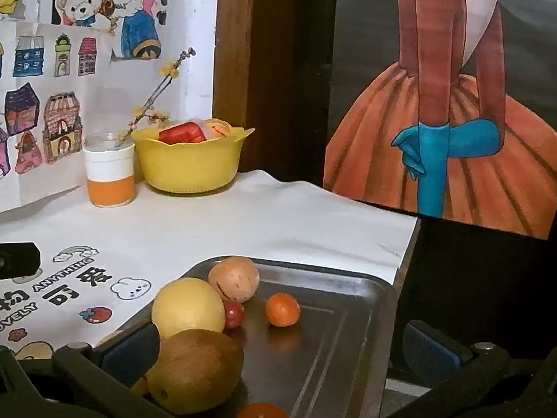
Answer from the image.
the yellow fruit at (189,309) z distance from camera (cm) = 26
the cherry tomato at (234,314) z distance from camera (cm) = 30
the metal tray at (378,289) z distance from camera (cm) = 34
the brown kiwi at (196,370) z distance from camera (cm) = 20
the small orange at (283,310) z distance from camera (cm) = 30
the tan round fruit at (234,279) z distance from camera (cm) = 32
